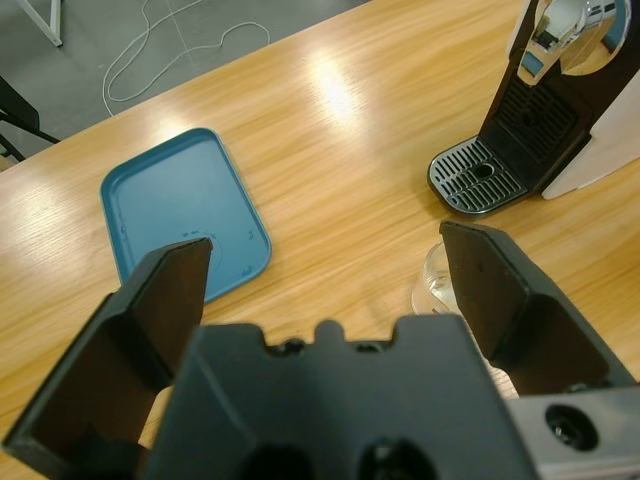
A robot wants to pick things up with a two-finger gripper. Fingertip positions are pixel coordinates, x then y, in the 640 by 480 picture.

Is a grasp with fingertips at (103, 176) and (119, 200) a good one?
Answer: No

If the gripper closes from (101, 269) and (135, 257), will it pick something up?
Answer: No

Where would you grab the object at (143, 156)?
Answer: [[156, 140], [173, 163]]

